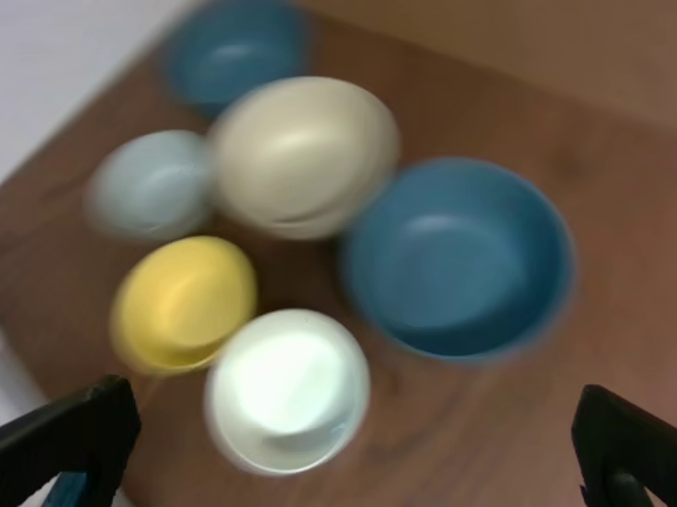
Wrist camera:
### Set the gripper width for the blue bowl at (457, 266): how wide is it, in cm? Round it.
Close to 17 cm.

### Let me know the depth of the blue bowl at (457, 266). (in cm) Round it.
Roughly 41 cm from the viewpoint.

